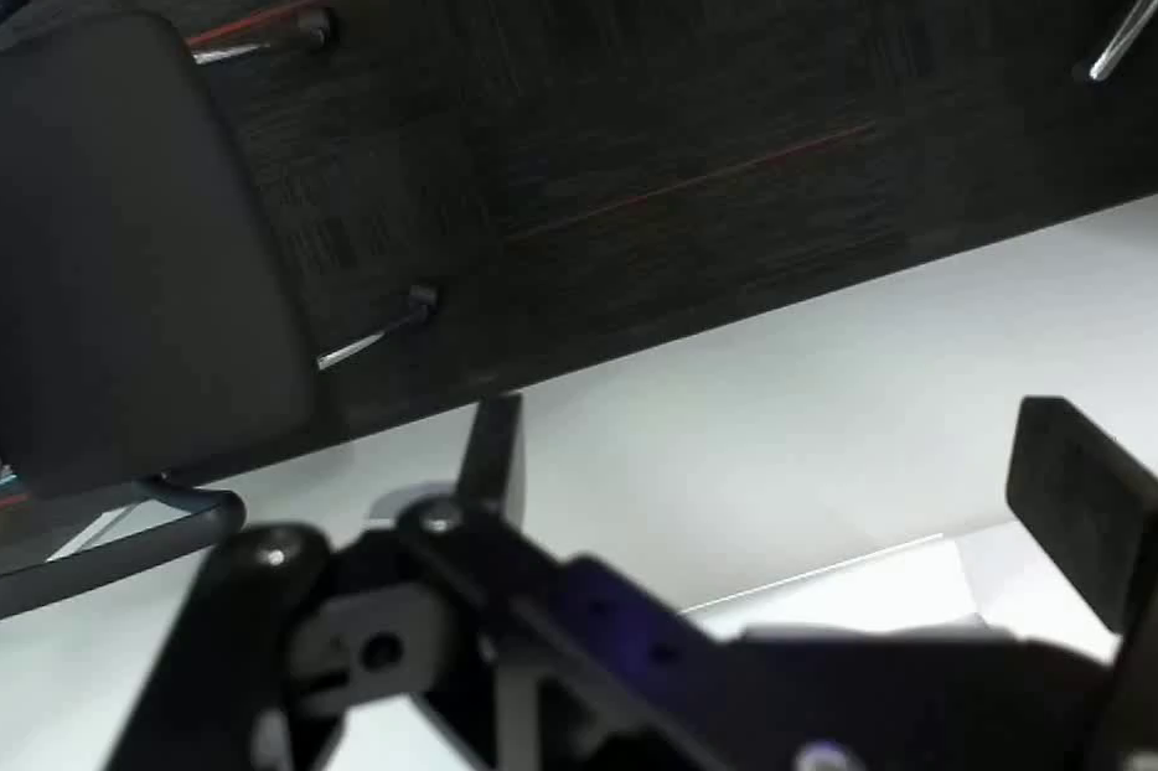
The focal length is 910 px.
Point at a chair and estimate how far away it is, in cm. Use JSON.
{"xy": [93, 265], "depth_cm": 104.0}
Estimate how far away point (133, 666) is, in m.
0.93
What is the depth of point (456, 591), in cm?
10.2
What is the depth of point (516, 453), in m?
0.14
